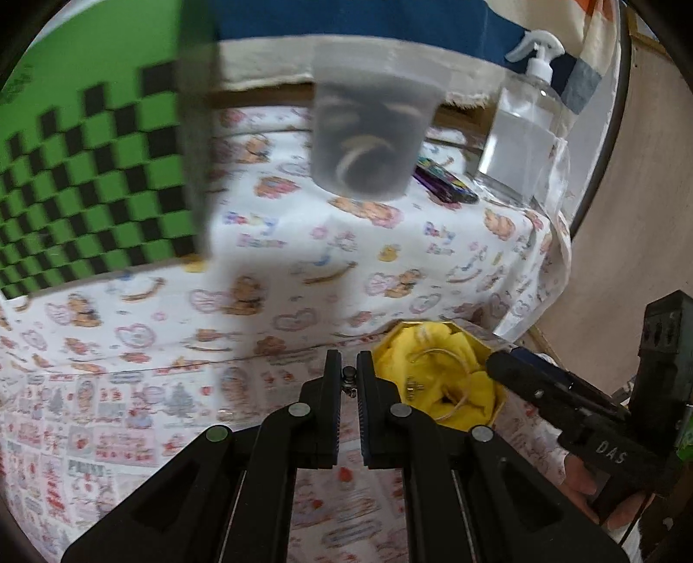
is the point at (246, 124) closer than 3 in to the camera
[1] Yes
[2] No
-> [2]
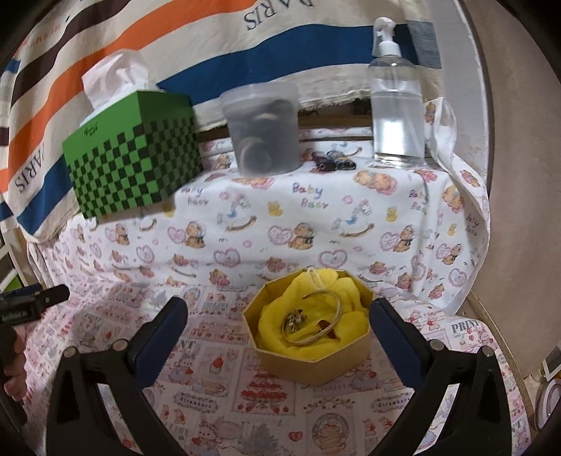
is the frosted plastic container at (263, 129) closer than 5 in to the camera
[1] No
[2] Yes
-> [1]
